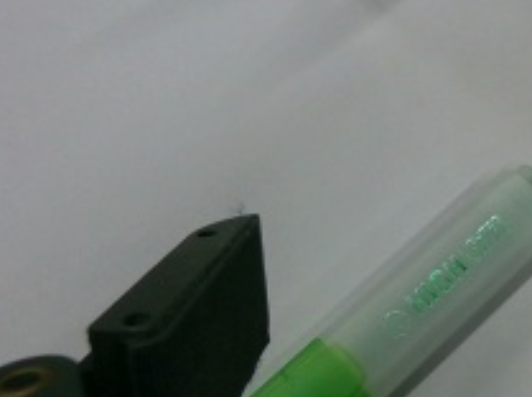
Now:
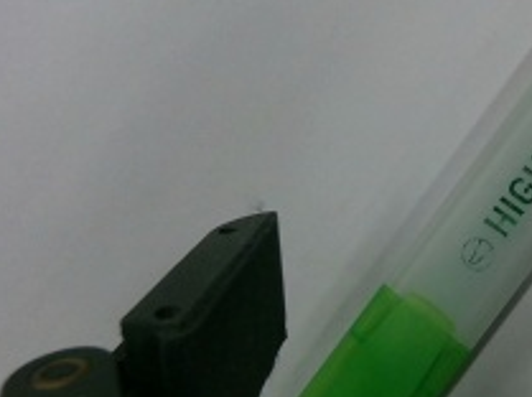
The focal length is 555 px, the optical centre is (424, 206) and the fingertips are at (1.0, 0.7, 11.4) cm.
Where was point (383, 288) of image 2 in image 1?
[315, 340]
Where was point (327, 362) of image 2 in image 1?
[254, 395]
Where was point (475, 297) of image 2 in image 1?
[388, 357]
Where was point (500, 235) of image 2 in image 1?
[416, 312]
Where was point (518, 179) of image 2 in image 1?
[437, 272]
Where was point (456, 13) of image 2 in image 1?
[416, 152]
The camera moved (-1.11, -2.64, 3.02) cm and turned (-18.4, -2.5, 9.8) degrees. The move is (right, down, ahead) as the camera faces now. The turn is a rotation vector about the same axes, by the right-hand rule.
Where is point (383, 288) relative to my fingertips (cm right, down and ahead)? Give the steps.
Same point in image 1: (315, 340)
Lens distortion: small
Corrected for the turn = (315, 340) rotated by (18.4, 2.5, -9.8) degrees = (351, 174)
Disparity in y = 174 − 288 = -114 px
Pixels from centre = 174 − 206 = -32 px
Depth = (focal length × move down − pixels from centre × move ahead) / disparity = (555 × (-2.64) − (-32) × 3.02) / (-114) = (-1465.2 − (-96.64)) / (-114) = -1368.56 / (-114) = 12.0 cm
Right of the camera = (x − centre x) × depth / focal length = (383 − 424) × 12.0 / 555 = -0.9 cm
Down from the camera = (y − centre y) × depth / focal length = (288 − 206) × 12.0 / 555 = 1.8 cm
Offset = (right, down, depth) − fingertips = (-0.9, 1.8, 12.0) − (1.0, 0.7, 11.4) = (-1.9, 1.1, 0.6) cm
Would closing now pinch that exact spot? maybe
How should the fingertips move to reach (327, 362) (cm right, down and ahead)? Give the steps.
Same point in image 1: (254, 395)
Lens distortion: small
Corrected for the turn = (254, 395) rotated by (18.4, 2.5, -9.8) degrees = (307, 232)
Disparity in y = 232 − 362 = -130 px
Pixels from centre = 232 − 206 = 26 px
Depth = (focal length × move down − pixels from centre × move ahead) / disparity = (555 × (-2.64) − 26 × 3.02) / (-130) = (-1465.2 − 78.52) / (-130) = -1543.72 / (-130) = 11.9 cm
Right of the camera = (x − centre x) × depth / focal length = (327 − 424) × 11.9 / 555 = -2.1 cm
Down from the camera = (y − centre y) × depth / focal length = (362 − 206) × 11.9 / 555 = 3.3 cm
Offset = (right, down, depth) − fingertips = (-2.1, 3.3, 11.9) − (1.0, 0.7, 11.4) = (-3.1, 2.6, 0.5) cm
Would closing now pinch that exact spot? no
